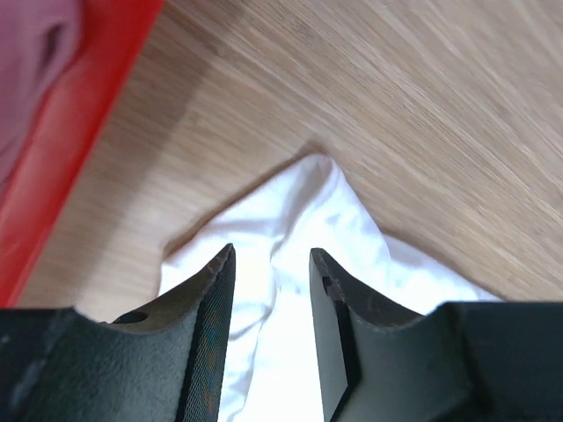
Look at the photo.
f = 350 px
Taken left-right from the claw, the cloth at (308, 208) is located 0.019 m right.
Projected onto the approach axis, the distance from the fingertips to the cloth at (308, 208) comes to 0.047 m.
